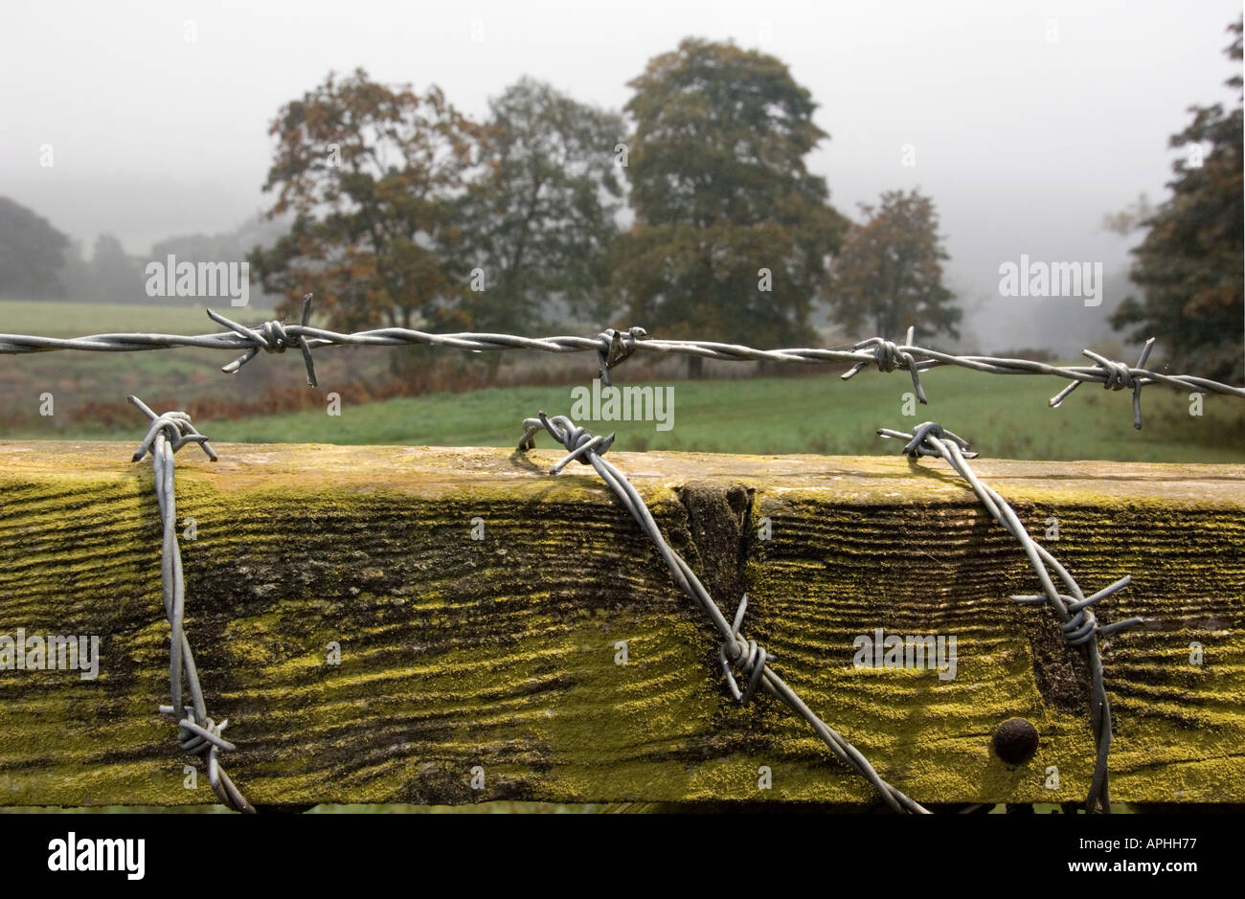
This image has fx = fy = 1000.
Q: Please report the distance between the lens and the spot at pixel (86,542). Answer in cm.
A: 26.5 cm.
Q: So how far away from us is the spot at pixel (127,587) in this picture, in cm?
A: 26.4 cm.
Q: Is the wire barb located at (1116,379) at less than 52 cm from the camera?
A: Yep.
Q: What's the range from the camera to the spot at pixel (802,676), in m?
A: 0.275 m.
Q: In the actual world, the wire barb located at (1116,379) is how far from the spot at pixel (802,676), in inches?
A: 6.5 in.
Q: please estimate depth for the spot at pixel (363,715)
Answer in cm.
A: 26.5 cm.
